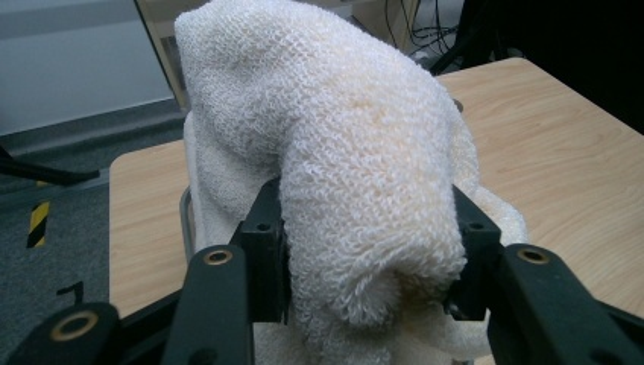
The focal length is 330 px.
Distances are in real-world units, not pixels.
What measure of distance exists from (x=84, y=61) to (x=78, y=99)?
16.6 centimetres

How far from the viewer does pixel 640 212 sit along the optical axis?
1.428ft

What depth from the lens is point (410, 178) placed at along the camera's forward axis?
73 mm

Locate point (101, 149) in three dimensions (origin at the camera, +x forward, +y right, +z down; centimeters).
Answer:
(132.3, -89.4, -13.3)

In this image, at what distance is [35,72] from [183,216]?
1.306 m

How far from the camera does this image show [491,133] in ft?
1.740

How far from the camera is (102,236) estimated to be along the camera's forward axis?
3.568 ft

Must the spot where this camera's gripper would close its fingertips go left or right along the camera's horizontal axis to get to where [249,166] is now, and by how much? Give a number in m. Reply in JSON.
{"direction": "left", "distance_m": 0.033}

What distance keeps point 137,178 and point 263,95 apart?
447 mm

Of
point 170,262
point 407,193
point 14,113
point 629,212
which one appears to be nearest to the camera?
point 407,193

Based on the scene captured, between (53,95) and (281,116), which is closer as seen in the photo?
(281,116)

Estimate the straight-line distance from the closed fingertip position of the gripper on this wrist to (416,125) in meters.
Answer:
0.041

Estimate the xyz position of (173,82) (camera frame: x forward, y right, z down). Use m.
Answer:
(1.384, -0.626, -0.421)

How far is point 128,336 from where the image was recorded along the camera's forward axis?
6.2 centimetres

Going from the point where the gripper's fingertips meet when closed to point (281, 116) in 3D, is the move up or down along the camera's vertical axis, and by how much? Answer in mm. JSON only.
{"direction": "up", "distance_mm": 25}

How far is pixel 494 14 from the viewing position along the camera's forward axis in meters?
1.368

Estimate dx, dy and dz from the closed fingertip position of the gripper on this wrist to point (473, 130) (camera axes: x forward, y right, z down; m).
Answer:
(0.420, 0.235, -0.093)

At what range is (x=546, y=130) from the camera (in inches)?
21.08

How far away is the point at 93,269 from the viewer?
1014 millimetres

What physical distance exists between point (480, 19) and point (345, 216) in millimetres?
1639

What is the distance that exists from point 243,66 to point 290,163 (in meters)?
0.034

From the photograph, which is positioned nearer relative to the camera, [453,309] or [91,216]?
[453,309]

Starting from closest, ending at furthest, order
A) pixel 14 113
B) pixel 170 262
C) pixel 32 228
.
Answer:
pixel 170 262 < pixel 32 228 < pixel 14 113

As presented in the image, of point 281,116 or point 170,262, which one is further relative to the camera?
point 170,262

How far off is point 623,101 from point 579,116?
30.50 inches

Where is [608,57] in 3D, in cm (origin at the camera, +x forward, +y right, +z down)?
(107.5, 93.9, -41.3)

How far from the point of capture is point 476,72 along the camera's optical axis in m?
0.643
